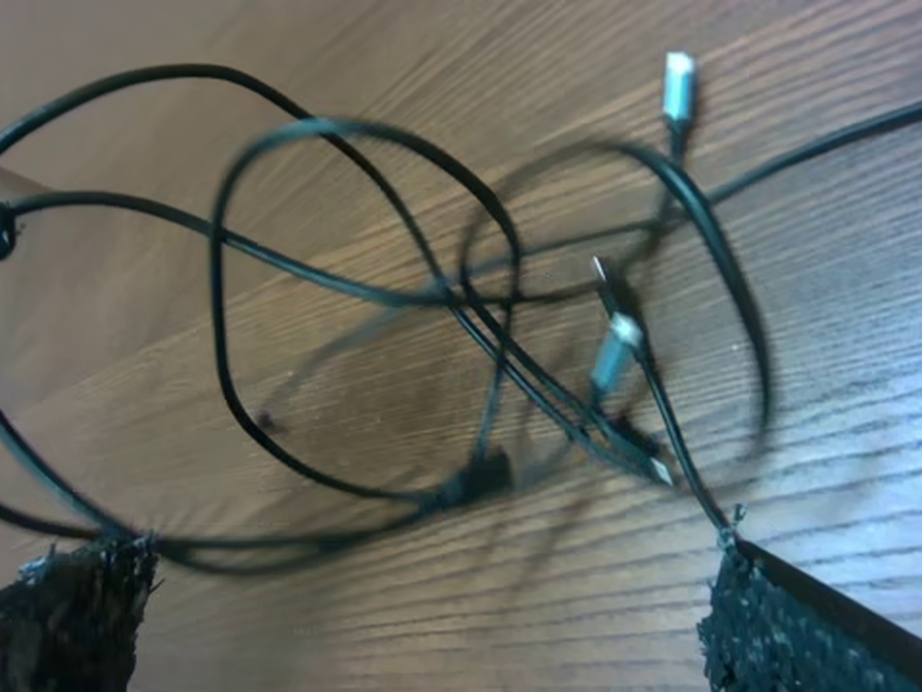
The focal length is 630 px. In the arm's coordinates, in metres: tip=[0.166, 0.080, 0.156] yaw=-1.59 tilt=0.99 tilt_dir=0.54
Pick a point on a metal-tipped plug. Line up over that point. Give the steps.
Metal-tipped plug: pixel (679, 64)
Where the gripper would land: (739, 576)
Error right in the image ≈ 0.008 m, after correcting for the viewing angle (in raw pixels, the point is left of the landing spot)
Error up in the image ≈ 0.224 m
Image right, in the arm's axes = (cos(yaw), sin(yaw)) = (cos(-1.59), sin(-1.59)) = (-0.019, -1.000)
Image up, in the arm's axes = (-sin(yaw), cos(yaw)) = (1.000, -0.019)
Move = error right × image right + error up × image up = 0.008 × (-0.019, -1.000) + 0.224 × (1.000, -0.019) = (0.224, -0.012) m
Goal = tip + move = (0.166, 0.080) + (0.224, -0.012) = (0.390, 0.068) m
Length of the move = √(0.224² + (-0.012)²) = 0.224 m
Lined up already (within 0.02 m)? 0.224 ≥ 0.02, so no
